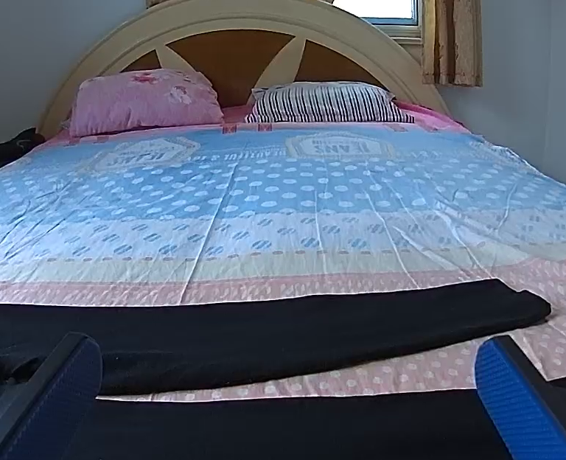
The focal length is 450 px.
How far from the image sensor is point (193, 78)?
1724 mm

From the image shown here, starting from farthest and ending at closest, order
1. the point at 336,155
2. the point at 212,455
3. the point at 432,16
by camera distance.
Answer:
1. the point at 432,16
2. the point at 336,155
3. the point at 212,455

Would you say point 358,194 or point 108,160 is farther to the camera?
point 108,160

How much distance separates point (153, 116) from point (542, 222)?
1.298m

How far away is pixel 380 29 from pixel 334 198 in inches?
56.18

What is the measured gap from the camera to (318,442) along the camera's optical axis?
33.3 cm

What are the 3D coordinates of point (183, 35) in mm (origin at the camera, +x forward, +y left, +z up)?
(1837, 440, 852)

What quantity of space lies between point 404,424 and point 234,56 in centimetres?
182.1

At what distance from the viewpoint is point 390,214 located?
2.641 ft

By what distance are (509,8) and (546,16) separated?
234mm

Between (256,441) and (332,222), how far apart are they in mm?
477

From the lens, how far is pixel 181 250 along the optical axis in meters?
0.696

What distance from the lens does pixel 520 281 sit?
54.5 centimetres

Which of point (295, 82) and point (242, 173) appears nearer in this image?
point (242, 173)

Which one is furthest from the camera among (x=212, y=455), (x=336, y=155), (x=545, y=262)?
(x=336, y=155)

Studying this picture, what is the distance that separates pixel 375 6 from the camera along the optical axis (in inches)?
76.93

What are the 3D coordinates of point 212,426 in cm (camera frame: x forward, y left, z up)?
(35.4, 5.9, -16.6)

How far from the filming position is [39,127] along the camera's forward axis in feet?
6.478

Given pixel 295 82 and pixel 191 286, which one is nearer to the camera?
pixel 191 286

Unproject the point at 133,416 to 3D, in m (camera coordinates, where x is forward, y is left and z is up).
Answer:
(0.362, 0.131, -0.165)

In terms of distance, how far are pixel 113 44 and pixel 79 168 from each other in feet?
3.188

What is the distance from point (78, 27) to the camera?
6.028 ft

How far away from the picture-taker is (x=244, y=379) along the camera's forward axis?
16.21 inches
